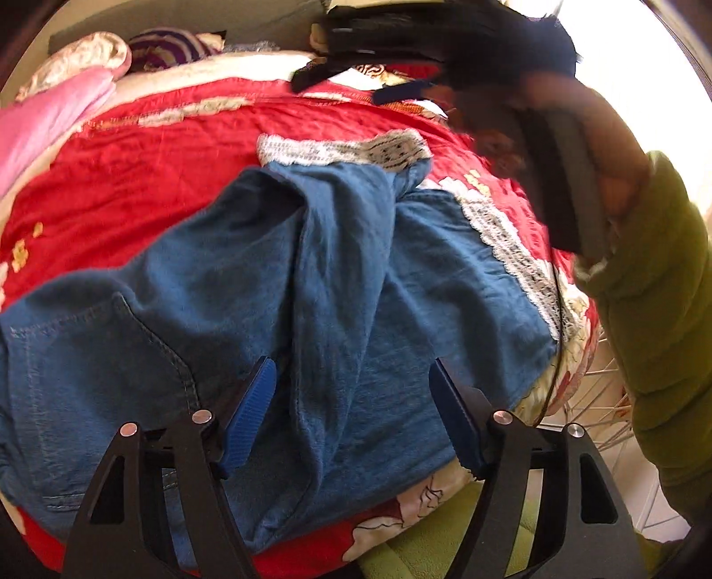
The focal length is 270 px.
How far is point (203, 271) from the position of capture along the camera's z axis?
5.19 inches

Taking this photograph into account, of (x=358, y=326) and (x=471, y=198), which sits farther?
(x=471, y=198)

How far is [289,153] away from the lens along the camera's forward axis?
0.796ft

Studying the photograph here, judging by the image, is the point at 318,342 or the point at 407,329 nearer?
the point at 318,342

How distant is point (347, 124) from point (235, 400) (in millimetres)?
426

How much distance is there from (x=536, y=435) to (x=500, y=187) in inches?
16.49

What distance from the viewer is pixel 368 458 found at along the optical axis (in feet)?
0.401

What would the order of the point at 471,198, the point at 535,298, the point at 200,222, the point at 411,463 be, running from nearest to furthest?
the point at 411,463 → the point at 200,222 → the point at 535,298 → the point at 471,198

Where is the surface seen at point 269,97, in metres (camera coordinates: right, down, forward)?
(-0.158, -0.363, 0.394)

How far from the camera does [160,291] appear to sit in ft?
0.359

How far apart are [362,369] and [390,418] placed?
32mm

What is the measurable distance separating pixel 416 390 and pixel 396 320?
0.148ft

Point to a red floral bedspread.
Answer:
[133,169]

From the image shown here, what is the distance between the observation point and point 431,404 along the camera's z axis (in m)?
0.147

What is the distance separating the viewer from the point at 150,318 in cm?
9.9

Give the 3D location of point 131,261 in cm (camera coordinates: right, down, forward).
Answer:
(-13.5, -1.9, 12.5)

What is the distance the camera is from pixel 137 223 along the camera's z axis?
0.537 feet

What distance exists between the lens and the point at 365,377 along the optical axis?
0.145 m
